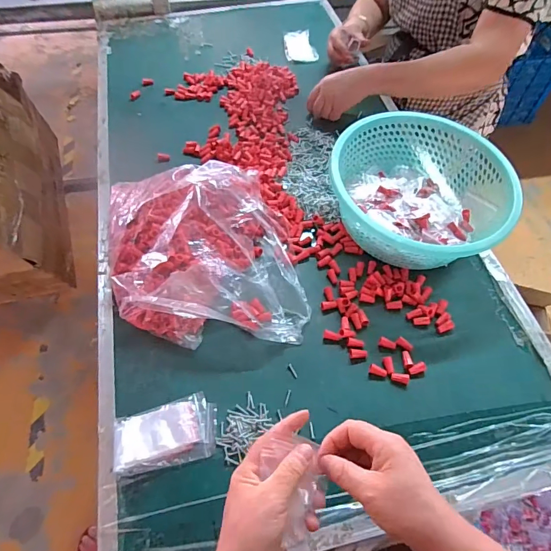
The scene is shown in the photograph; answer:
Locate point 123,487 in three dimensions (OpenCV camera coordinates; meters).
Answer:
(-0.174, 0.243, 0.473)

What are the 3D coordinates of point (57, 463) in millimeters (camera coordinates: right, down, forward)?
(-616, 532, 1167)

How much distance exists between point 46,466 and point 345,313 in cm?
105.2

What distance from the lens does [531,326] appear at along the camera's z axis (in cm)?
58.6

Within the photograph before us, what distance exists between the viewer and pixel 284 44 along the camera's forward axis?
97.4cm

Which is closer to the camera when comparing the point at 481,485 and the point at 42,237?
the point at 481,485

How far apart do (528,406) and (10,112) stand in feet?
4.755

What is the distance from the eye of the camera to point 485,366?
555 millimetres

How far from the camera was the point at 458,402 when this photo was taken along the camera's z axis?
1.738 ft

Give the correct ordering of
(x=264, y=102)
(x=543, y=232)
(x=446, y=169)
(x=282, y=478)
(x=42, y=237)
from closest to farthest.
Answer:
(x=282, y=478) < (x=446, y=169) < (x=264, y=102) < (x=42, y=237) < (x=543, y=232)

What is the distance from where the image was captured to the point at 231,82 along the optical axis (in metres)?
0.887

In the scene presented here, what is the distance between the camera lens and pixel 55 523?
1.090 meters

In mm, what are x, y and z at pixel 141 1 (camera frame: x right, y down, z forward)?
(-359, -733, 1106)

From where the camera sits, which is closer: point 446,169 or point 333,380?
point 333,380

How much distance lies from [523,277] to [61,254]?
1.689m

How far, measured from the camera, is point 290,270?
2.006 ft

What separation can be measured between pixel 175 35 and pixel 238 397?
0.919 metres

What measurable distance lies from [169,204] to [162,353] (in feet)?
0.768

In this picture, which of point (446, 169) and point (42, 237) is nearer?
point (446, 169)

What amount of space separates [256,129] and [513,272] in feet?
4.247

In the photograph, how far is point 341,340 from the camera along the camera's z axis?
0.571m

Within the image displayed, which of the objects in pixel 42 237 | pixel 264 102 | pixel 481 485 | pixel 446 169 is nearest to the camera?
pixel 481 485

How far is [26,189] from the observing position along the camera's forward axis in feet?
3.967
